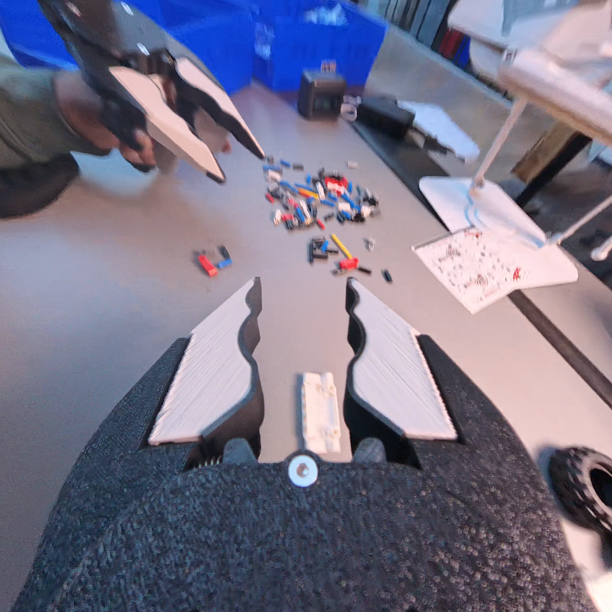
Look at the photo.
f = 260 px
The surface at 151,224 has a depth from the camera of 281 millimetres.
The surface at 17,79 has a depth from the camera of 232 millimetres.
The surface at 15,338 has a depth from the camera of 197 millimetres.
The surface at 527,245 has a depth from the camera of 372 millimetres.
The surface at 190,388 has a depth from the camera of 73 millimetres.
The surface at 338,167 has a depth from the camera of 408 millimetres.
